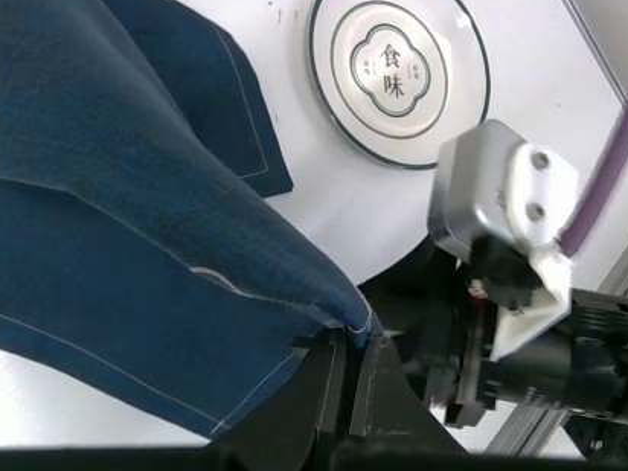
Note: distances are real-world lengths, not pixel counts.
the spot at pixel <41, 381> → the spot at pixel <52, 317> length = 42 mm.
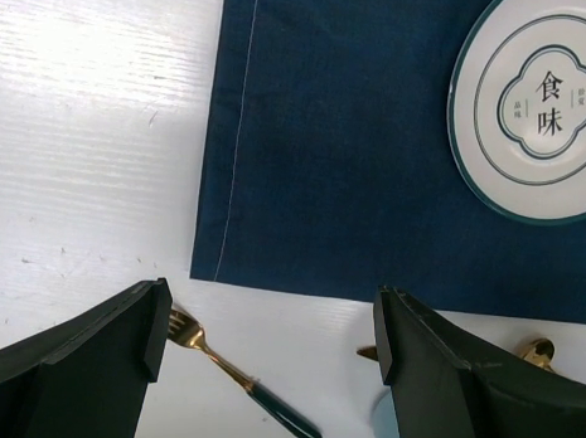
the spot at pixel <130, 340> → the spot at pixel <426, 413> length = 72 mm.
